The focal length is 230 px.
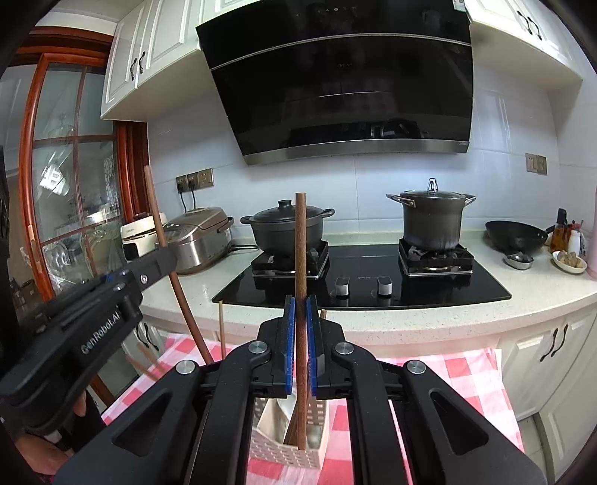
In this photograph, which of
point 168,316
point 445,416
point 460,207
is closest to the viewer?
point 445,416

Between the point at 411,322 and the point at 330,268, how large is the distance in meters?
0.340

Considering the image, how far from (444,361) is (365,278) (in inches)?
12.48

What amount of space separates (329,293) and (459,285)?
0.349 meters

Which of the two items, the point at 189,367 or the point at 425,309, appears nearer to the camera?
the point at 189,367

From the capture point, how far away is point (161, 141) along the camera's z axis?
1068 millimetres

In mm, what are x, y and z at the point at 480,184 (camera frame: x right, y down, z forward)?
(789, -270, 750)

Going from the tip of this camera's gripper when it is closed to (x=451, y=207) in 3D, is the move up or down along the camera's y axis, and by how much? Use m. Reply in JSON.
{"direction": "up", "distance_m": 0.140}

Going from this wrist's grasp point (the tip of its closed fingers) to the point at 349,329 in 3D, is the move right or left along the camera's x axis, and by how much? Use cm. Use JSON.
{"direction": "right", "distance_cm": 9.5}

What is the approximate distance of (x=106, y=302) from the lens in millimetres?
66

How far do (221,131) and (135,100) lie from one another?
19.55 inches

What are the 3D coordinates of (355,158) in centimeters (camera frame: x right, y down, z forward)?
(22.6, -36.0, 87.2)

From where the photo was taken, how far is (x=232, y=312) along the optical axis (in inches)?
20.96

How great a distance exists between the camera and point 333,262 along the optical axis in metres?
0.752

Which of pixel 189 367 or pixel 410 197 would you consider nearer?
pixel 189 367

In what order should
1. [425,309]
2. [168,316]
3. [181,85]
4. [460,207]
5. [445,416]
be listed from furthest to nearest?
1. [181,85]
2. [168,316]
3. [460,207]
4. [425,309]
5. [445,416]

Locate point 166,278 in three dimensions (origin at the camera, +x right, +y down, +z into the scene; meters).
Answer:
(-0.520, 0.125, 0.784)

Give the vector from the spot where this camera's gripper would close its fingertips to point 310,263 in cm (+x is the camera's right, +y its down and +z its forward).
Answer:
(3.1, 1.3, 53.3)

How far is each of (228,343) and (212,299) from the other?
12.7cm

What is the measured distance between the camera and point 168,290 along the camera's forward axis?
687 mm

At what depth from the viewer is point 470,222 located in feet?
2.669

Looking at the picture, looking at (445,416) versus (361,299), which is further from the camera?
(361,299)

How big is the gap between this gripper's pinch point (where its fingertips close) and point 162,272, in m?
0.098

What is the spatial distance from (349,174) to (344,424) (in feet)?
2.804

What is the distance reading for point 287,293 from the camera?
58.9cm

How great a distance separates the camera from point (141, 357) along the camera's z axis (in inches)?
30.52

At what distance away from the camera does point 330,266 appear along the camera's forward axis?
725mm
